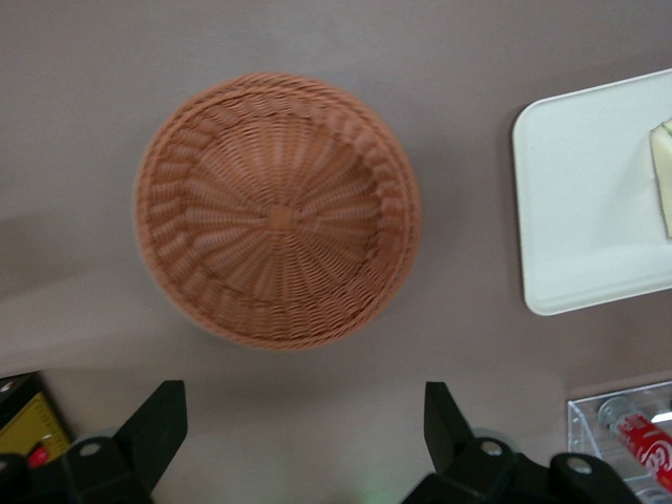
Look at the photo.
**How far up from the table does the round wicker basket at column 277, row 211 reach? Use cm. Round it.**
It stands 6 cm high.

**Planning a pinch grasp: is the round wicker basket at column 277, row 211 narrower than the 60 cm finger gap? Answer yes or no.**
Yes.

